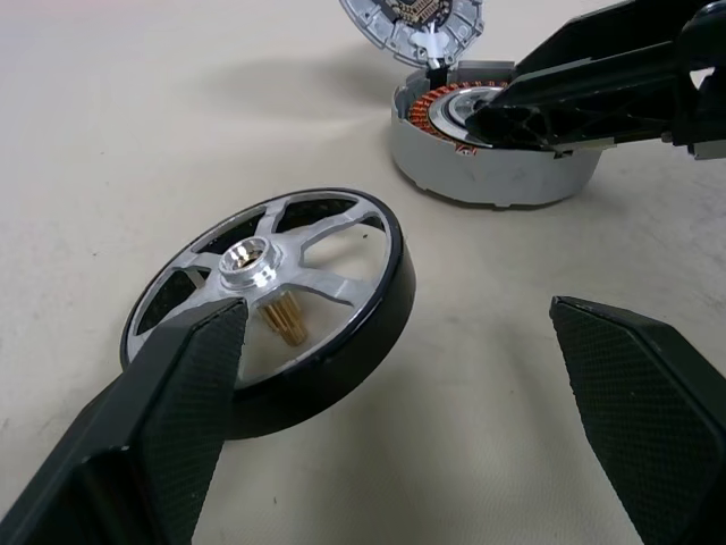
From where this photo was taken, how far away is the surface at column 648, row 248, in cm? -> ~16.1 cm
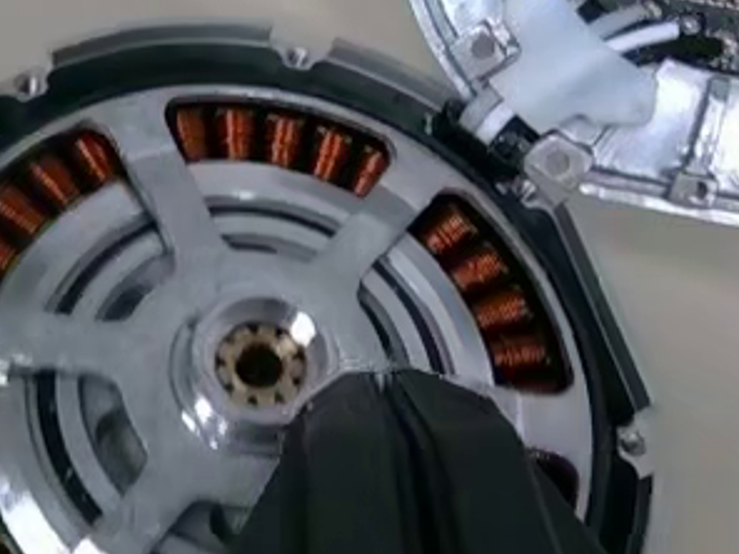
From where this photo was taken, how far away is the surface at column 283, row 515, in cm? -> ~7.3 cm
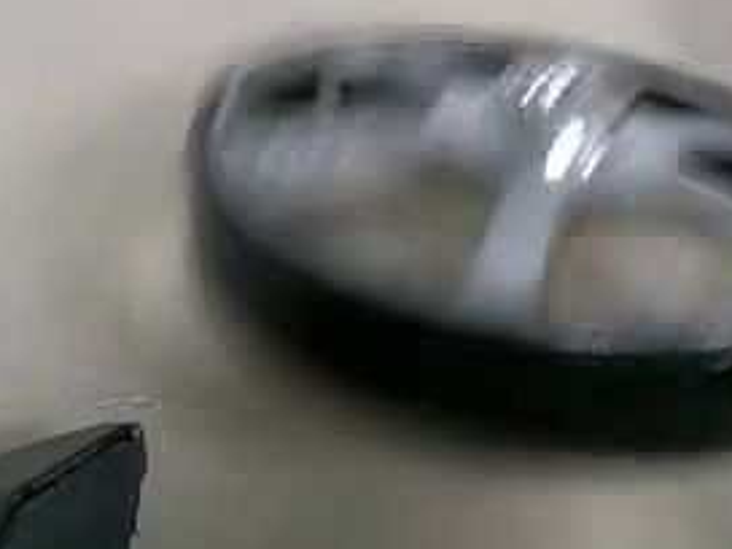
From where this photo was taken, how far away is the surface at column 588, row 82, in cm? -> ~17.3 cm
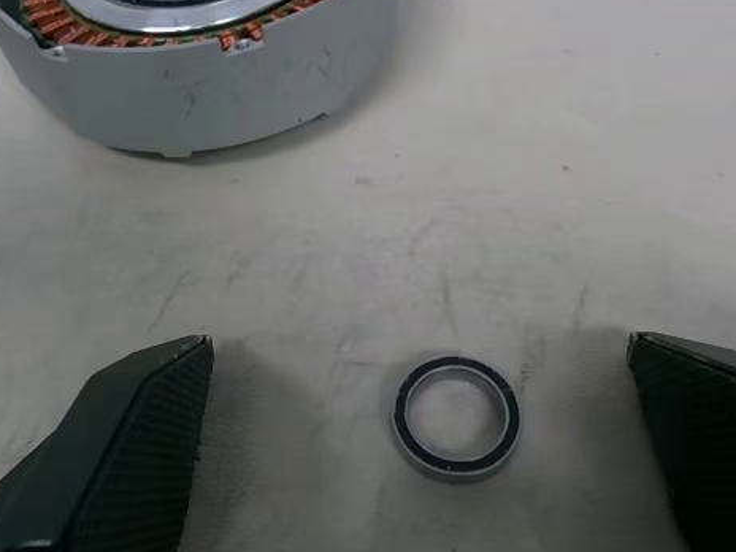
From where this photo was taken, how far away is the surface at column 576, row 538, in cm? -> ~8.9 cm
